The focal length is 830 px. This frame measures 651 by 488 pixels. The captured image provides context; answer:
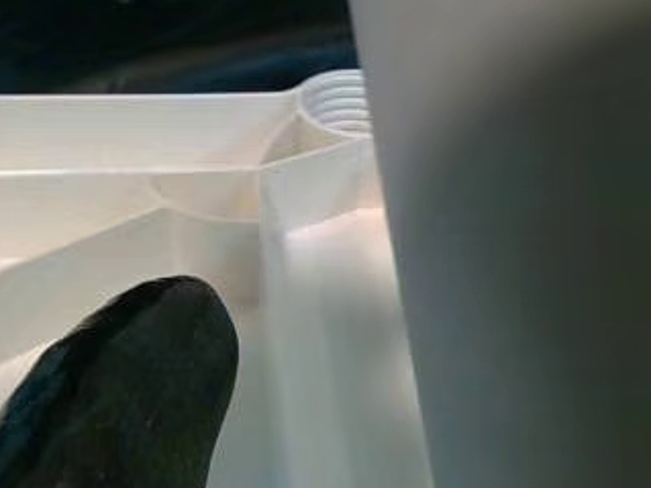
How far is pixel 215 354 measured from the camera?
84mm

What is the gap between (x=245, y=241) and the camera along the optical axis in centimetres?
23.8

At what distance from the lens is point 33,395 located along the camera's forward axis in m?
0.08

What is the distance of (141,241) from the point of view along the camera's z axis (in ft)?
0.75

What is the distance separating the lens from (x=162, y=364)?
78mm

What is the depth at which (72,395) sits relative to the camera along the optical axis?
0.247 feet

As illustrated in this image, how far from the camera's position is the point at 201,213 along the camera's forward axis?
23.8cm
